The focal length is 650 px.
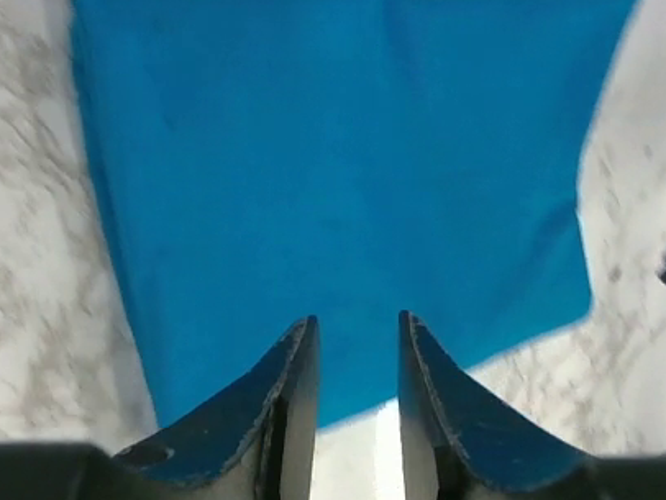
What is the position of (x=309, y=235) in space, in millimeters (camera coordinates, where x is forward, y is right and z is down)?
(255, -9, -6)

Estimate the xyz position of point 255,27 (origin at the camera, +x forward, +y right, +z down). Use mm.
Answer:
(212, -25, -73)

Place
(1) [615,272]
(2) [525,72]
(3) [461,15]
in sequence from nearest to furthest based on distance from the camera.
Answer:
(3) [461,15] → (2) [525,72] → (1) [615,272]

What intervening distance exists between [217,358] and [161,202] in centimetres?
6.8

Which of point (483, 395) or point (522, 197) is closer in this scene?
point (483, 395)

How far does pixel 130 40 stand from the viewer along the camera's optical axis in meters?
0.197

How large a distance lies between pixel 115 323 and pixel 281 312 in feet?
0.216

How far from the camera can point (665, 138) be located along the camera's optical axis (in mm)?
396

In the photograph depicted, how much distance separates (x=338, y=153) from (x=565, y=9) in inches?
4.82

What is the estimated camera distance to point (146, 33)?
19.9 cm

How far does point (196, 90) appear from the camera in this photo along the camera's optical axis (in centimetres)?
21.2

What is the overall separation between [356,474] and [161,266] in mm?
200

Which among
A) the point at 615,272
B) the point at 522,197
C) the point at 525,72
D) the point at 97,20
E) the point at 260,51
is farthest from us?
the point at 615,272

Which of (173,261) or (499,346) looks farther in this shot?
(499,346)

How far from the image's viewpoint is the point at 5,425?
0.831ft

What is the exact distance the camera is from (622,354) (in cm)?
46.9

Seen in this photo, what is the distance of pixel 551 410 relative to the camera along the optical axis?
0.448 metres

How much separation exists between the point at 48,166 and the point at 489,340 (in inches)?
8.71

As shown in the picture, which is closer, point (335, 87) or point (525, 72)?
point (335, 87)

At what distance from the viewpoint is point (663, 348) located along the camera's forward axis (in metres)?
0.499

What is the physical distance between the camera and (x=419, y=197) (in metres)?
0.279

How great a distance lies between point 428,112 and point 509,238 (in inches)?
3.52

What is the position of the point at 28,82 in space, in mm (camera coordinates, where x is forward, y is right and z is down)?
(212, -99, -54)
